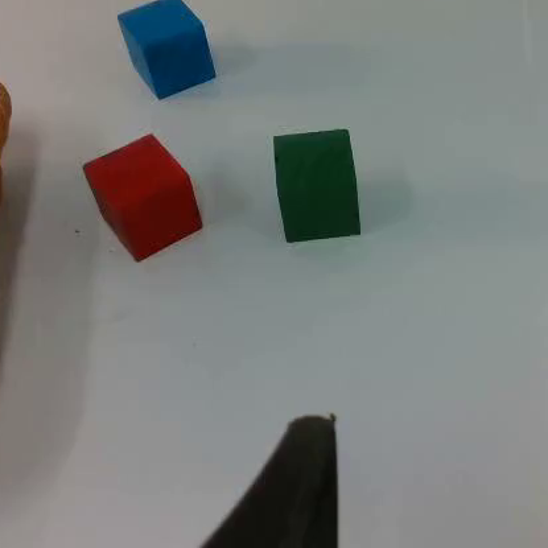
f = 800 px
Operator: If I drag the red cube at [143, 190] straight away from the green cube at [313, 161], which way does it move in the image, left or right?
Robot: left
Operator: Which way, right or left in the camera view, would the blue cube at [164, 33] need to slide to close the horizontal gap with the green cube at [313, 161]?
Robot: right
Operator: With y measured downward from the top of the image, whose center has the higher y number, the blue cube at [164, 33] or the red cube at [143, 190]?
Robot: the red cube
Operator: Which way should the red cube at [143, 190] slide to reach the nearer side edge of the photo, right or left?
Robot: left
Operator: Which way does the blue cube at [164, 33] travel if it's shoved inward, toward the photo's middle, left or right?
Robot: right
